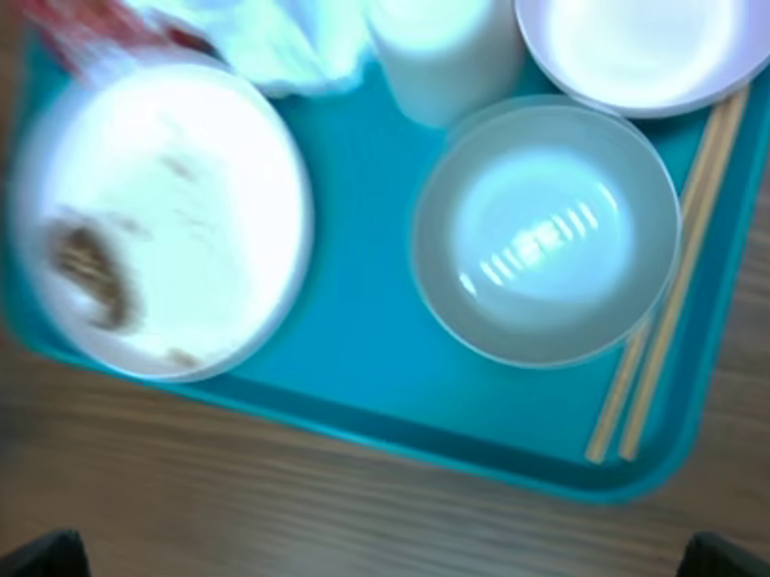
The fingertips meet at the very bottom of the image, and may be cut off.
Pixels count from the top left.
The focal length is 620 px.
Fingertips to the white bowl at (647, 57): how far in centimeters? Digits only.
29.2

